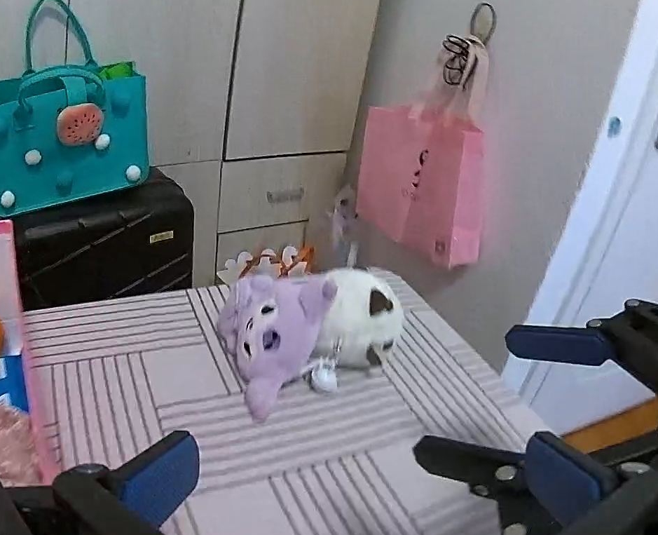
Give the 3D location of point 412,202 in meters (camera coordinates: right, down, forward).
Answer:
(0.164, -0.131, 1.027)

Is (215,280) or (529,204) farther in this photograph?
(215,280)

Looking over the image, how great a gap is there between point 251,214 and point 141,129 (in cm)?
47.1

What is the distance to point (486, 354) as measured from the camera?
1.004m

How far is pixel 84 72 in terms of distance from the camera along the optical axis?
0.612 m

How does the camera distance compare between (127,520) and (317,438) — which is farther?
(317,438)

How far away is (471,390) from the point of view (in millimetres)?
413

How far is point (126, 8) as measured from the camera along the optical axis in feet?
2.795

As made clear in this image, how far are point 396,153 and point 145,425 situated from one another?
2.771 ft

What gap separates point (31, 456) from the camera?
0.778 feet

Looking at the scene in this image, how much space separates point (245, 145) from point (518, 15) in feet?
2.138

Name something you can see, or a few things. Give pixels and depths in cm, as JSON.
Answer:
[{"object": "white plush", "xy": [362, 317], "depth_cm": 37.6}, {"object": "striped table", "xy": [339, 484], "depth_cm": 31.2}, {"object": "black case", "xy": [106, 240], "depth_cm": 83.7}, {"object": "teal bag", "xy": [62, 134], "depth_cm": 72.6}, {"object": "purple plush", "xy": [269, 338], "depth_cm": 36.2}, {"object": "pink paper bag", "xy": [418, 184], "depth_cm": 101.0}]

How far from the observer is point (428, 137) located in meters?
0.986

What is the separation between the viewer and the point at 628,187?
815 mm

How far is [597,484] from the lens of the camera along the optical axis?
0.288ft

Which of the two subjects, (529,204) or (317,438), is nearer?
(317,438)

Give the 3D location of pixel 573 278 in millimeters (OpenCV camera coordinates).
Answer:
(448, 13, 888)

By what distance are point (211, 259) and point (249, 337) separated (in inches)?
37.16
